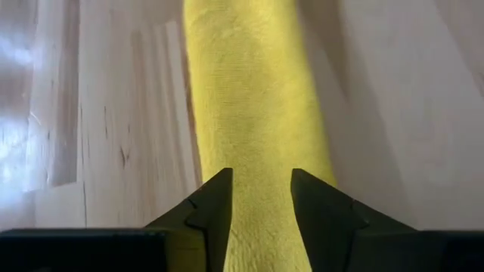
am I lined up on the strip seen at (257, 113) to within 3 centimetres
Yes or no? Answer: Yes
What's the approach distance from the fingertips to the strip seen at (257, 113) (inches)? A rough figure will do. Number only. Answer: 2
